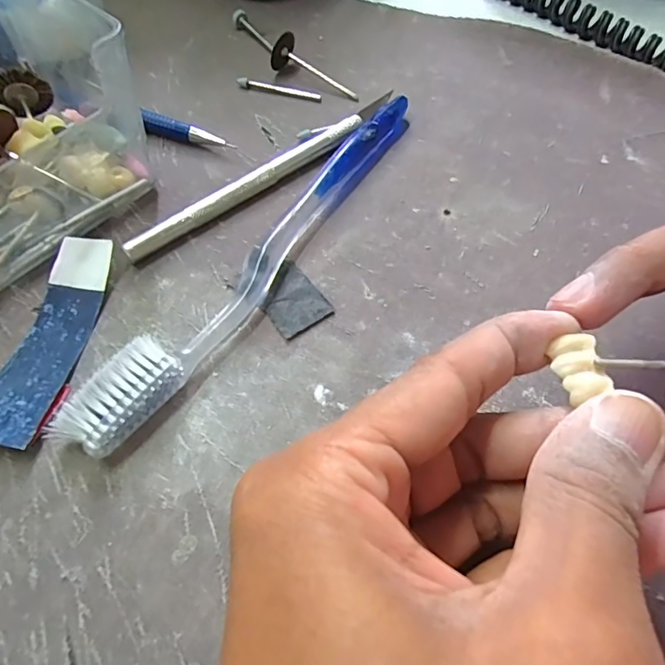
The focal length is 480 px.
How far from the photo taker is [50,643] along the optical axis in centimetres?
11.9

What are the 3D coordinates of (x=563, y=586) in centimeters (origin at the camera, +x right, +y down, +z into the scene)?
(3.2, 3.6, 6.8)

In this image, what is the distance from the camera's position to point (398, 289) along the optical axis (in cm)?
17.4

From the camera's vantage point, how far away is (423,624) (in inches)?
2.64

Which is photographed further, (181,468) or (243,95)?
(243,95)

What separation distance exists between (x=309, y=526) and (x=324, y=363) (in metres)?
0.084

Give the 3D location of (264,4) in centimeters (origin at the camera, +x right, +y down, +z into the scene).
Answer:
(-3.9, -18.6, 27.5)

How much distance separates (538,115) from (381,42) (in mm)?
94

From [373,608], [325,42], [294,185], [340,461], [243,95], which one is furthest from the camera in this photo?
[325,42]

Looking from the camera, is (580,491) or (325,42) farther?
(325,42)

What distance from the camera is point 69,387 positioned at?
0.504 feet

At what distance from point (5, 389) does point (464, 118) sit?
0.213 meters

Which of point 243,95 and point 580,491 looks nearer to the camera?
point 580,491

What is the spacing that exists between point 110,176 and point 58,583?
0.462ft

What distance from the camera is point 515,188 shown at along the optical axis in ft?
0.656

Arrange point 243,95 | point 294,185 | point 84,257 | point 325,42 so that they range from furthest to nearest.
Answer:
point 325,42 → point 243,95 → point 294,185 → point 84,257

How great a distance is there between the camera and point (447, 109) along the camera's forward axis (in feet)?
0.749

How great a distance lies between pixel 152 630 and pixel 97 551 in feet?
0.084

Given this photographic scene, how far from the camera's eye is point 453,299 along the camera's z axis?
6.78 inches

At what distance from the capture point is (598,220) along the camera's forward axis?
0.628ft

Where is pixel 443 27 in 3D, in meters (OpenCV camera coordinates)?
(0.059, -0.162, 0.258)

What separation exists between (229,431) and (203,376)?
21 millimetres

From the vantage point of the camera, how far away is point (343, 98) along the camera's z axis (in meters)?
0.231
